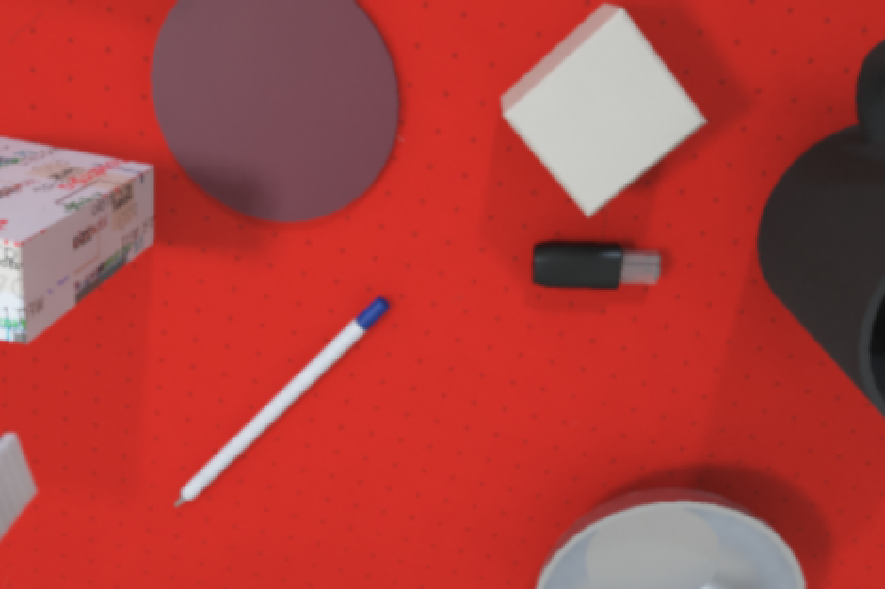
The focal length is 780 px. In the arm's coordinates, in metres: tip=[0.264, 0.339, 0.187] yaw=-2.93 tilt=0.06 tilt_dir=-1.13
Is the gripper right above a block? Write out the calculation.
Block: pixel (601, 108)
Going straight down, the gripper lands at: (486, 112)
Gap right in the picture ~ 0.036 m
Gap up in the picture ~ 0.007 m
Picture right, in the arm's axes = (cos(yaw), sin(yaw)) = (cos(-2.93), sin(-2.93)) = (-0.978, -0.210)
Picture up, in the arm's axes = (-sin(yaw), cos(yaw)) = (0.210, -0.978)
Move = gap right * picture right + gap up * picture up = 0.036 * (-0.978, -0.210) + 0.007 * (0.210, -0.978) = (-0.034, -0.014) m
Target = tip + move = (0.264, 0.339) + (-0.034, -0.014) = (0.230, 0.325) m
Length of the move = sqrt((-0.034)**2 + (-0.014)**2) = 0.037 m
Lined up (within 0.02 m)? 0.037 >= 0.02, so no
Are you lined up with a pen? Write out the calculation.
Pen: pixel (285, 397)
Going straight down, the gripper lands at: (486, 112)
Gap right in the picture ~ -0.090 m
Gap up in the picture ~ -0.118 m
Picture right, in the arm's axes = (cos(yaw), sin(yaw)) = (cos(-2.93), sin(-2.93)) = (-0.978, -0.210)
Picture up, in the arm's axes = (-sin(yaw), cos(yaw)) = (0.210, -0.978)
Move = gap right * picture right + gap up * picture up = -0.090 * (-0.978, -0.210) + (-0.118) * (0.210, -0.978) = (0.063, 0.134) m
Target = tip + move = (0.264, 0.339) + (0.063, 0.134) = (0.327, 0.473) m
Length of the move = sqrt(0.063**2 + 0.134**2) = 0.148 m
Lined up (within 0.02 m)? 0.148 >= 0.02, so no
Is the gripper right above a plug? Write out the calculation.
Plug: pixel (592, 266)
Going straight down, the gripper lands at: (486, 112)
Gap right in the picture ~ 0.040 m
Gap up in the picture ~ -0.057 m
Picture right, in the arm's axes = (cos(yaw), sin(yaw)) = (cos(-2.93), sin(-2.93)) = (-0.978, -0.210)
Picture up, in the arm's axes = (-sin(yaw), cos(yaw)) = (0.210, -0.978)
Move = gap right * picture right + gap up * picture up = 0.040 * (-0.978, -0.210) + (-0.057) * (0.210, -0.978) = (-0.051, 0.047) m
Target = tip + move = (0.264, 0.339) + (-0.051, 0.047) = (0.213, 0.386) m
Length of the move = sqrt((-0.051)**2 + 0.047**2) = 0.069 m
Lined up (within 0.02 m)? 0.069 >= 0.02, so no
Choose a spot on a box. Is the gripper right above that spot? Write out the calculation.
Box: pixel (49, 232)
Going straight down, the gripper lands at: (486, 112)
Gap right in the picture ~ -0.131 m
Gap up in the picture ~ -0.020 m
Picture right, in the arm's axes = (cos(yaw), sin(yaw)) = (cos(-2.93), sin(-2.93)) = (-0.978, -0.210)
Picture up, in the arm's axes = (-sin(yaw), cos(yaw)) = (0.210, -0.978)
Move = gap right * picture right + gap up * picture up = -0.131 * (-0.978, -0.210) + (-0.020) * (0.210, -0.978) = (0.124, 0.047) m
Target = tip + move = (0.264, 0.339) + (0.124, 0.047) = (0.388, 0.386) m
Length of the move = sqrt(0.124**2 + 0.047**2) = 0.133 m
Lined up (within 0.02 m)? 0.133 >= 0.02, so no
